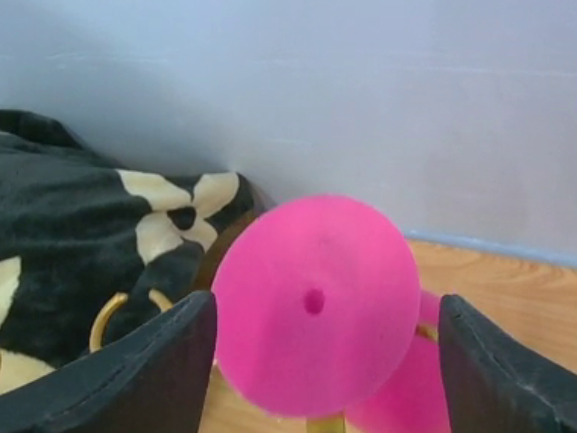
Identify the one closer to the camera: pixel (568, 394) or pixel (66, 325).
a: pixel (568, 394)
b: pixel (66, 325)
a

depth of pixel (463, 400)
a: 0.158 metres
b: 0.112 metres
b

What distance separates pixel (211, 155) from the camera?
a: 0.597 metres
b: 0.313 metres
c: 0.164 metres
a

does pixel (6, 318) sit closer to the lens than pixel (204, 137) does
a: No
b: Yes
b

